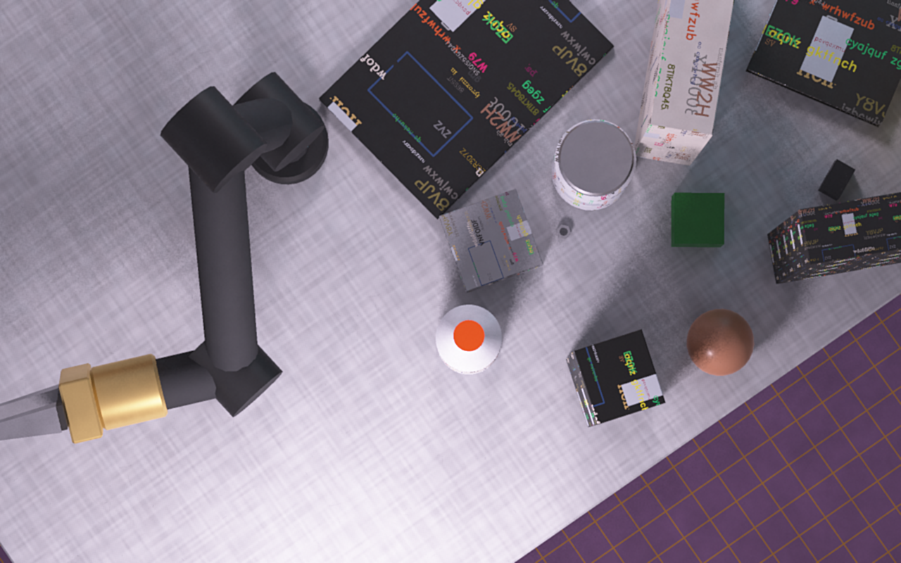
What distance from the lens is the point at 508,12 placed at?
2806mm

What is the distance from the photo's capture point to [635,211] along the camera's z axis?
2.803 meters

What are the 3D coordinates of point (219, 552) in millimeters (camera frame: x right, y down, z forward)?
(-231, 271, 2783)

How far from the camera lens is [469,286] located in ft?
9.095

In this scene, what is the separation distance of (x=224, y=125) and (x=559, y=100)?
495mm

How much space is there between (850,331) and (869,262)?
851mm

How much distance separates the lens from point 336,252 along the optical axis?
2.802 m

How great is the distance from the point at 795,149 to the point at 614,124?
7.25 inches

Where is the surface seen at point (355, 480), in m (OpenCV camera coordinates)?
(-0.095, 0.199, 2.787)

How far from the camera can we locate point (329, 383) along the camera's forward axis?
279.4cm

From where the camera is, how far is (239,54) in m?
2.816

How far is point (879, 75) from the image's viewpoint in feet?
9.162

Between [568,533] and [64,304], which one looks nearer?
[64,304]

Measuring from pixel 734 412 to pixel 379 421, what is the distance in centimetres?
83.2

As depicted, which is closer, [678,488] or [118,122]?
[118,122]

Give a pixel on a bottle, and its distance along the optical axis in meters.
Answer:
(469, 339), 2.649 meters

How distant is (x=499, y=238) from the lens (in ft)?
9.105

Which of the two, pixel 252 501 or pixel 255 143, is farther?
pixel 252 501

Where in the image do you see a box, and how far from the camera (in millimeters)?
(490, 241), 2775 millimeters
